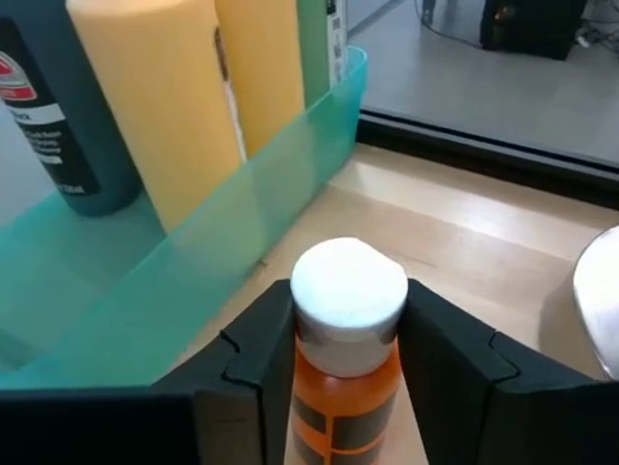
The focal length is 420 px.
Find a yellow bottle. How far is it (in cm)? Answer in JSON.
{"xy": [150, 39], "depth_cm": 13.9}
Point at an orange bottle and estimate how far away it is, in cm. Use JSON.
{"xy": [348, 283], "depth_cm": 9.8}
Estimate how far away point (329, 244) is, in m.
0.11
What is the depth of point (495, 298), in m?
0.21
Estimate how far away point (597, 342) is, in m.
0.16
